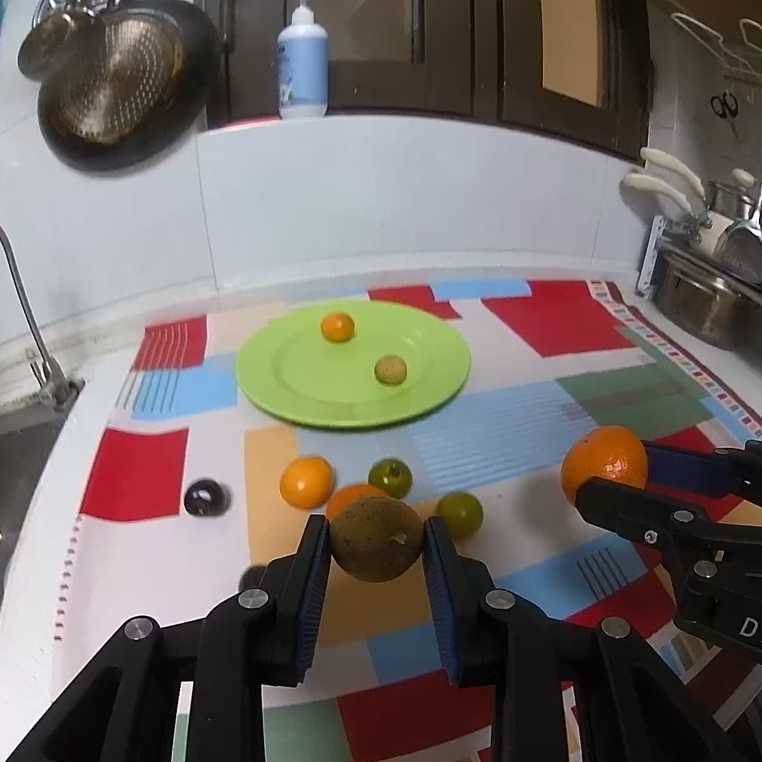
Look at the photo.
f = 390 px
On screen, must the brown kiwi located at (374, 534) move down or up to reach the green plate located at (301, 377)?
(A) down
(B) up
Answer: (B) up
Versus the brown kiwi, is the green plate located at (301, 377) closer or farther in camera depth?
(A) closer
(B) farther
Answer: (B) farther
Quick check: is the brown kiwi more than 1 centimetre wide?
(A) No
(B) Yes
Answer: (B) Yes
